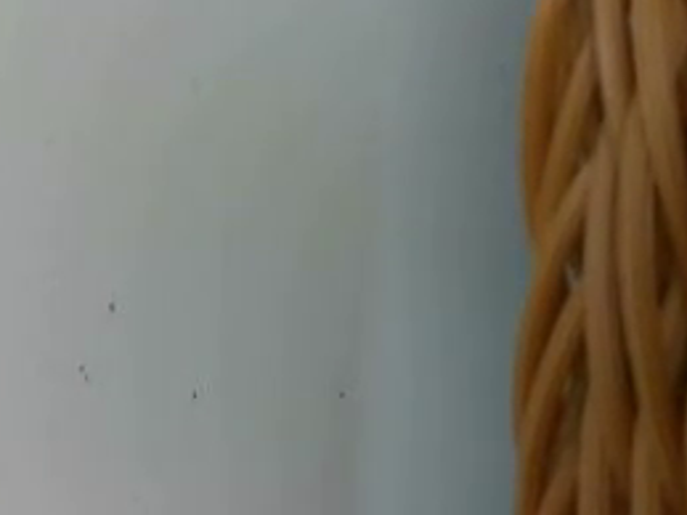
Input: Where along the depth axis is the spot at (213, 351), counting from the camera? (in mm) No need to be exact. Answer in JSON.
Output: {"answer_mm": 227}
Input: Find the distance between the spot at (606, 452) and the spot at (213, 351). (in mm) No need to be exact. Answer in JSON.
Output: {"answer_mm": 88}
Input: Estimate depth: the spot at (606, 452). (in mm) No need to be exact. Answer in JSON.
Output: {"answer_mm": 151}
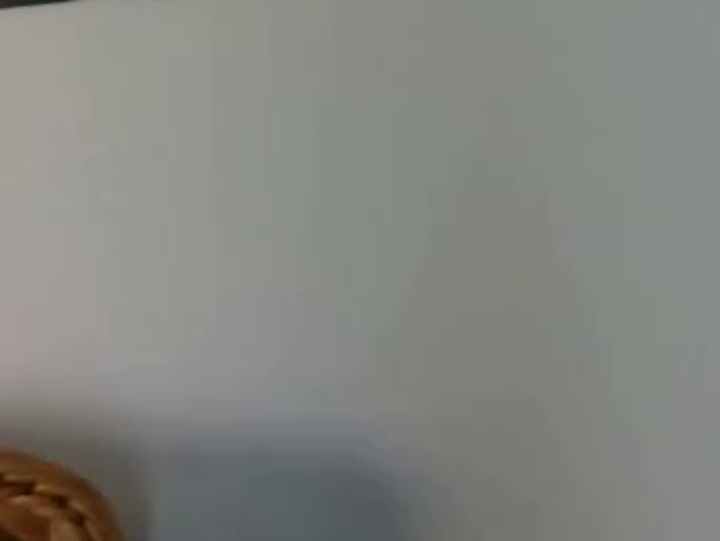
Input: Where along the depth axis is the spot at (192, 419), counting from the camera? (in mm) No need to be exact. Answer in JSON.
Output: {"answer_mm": 453}
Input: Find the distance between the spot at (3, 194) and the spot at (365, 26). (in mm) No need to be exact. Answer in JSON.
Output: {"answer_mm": 148}
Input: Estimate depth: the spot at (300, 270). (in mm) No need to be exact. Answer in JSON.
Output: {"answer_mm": 456}
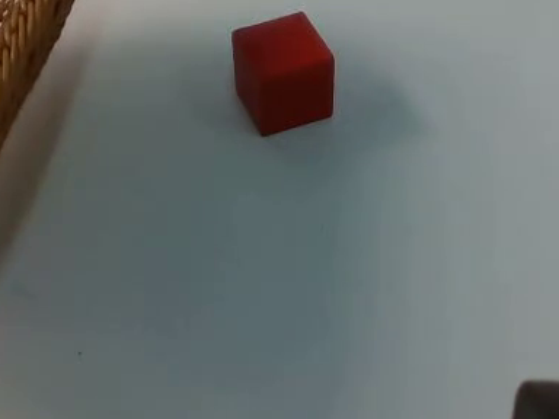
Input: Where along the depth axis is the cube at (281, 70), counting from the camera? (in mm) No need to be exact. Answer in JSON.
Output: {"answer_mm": 524}
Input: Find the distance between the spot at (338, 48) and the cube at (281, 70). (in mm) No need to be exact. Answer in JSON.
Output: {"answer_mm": 102}
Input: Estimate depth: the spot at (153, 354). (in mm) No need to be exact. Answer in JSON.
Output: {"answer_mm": 455}
